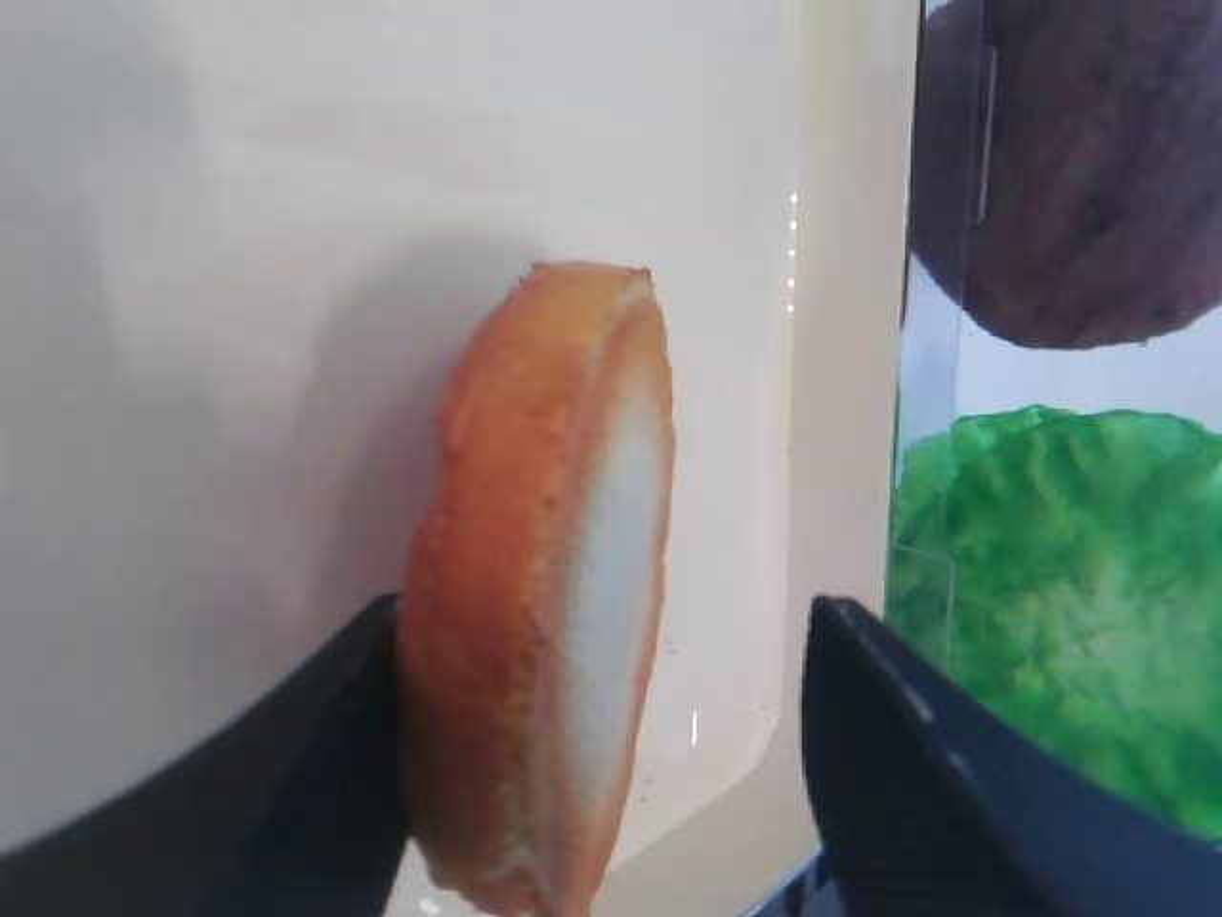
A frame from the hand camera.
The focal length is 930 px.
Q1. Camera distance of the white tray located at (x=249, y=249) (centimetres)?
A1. About 13.4 centimeters

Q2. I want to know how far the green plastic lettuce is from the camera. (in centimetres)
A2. About 24.6 centimeters

